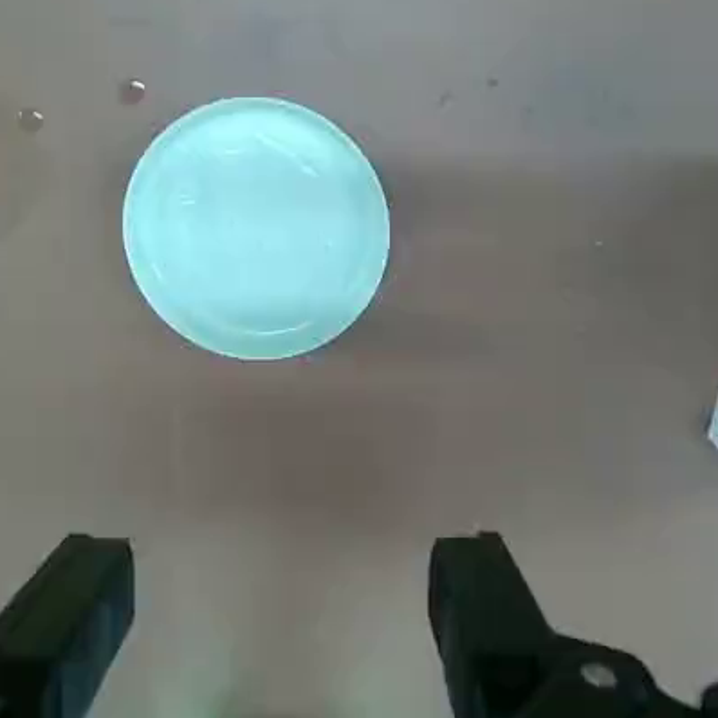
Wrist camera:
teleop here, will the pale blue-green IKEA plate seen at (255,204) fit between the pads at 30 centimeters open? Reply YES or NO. YES.
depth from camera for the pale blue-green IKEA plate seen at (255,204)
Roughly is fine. ~0.49 meters.
